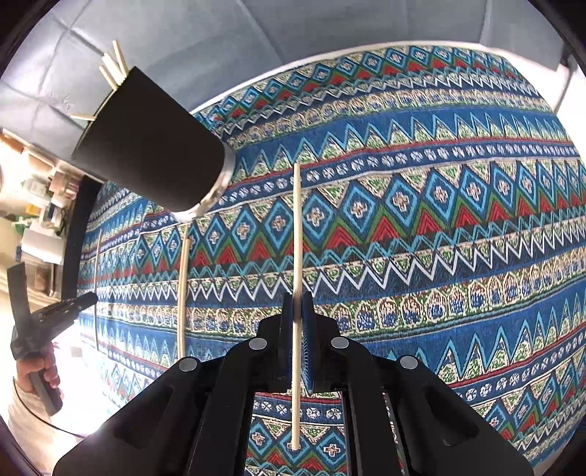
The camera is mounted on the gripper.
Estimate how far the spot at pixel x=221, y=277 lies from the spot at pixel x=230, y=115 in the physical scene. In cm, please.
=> About 25.9 centimetres
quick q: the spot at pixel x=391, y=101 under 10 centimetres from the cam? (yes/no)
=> No
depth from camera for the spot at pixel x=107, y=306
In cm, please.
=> About 32.8 centimetres
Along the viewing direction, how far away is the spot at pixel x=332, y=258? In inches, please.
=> About 7.8 inches
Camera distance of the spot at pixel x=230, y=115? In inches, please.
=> About 12.4 inches
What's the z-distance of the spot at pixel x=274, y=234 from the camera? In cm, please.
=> About 22.8 centimetres
